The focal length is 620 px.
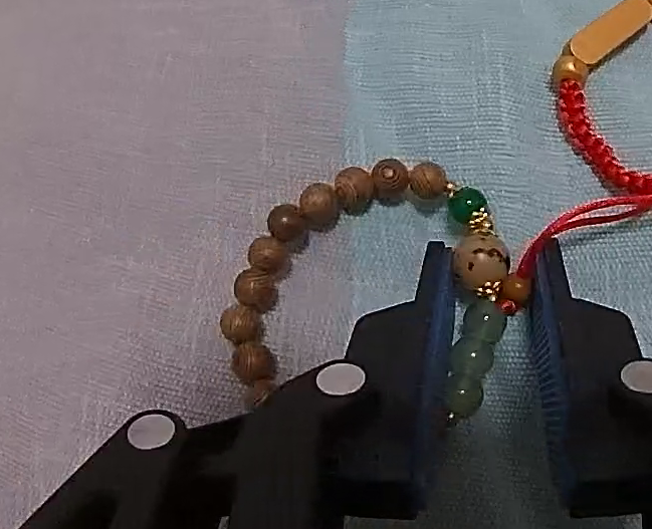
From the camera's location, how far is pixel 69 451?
0.403 feet

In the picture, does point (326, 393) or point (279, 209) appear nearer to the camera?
point (326, 393)

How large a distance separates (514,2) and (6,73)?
15.2 cm

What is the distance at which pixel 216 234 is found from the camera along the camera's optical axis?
0.13 metres

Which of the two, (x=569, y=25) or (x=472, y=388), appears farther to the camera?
(x=569, y=25)

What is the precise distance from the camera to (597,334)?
0.291 feet

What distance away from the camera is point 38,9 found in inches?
6.90

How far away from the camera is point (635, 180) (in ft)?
0.39

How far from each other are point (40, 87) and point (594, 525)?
0.17 meters

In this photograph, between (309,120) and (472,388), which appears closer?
(472,388)

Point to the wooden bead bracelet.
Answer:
(266, 254)

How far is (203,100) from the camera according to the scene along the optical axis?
0.491ft

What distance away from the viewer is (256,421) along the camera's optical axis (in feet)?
0.26

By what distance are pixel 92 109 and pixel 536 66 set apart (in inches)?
4.57

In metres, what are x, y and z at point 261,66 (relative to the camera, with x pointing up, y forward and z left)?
(0.049, 0.151, 0.017)

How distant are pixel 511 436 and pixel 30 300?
0.11 meters

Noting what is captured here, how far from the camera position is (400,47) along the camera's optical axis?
0.479 ft

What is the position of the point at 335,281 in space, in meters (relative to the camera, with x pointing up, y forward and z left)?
(-0.003, 0.125, -0.002)
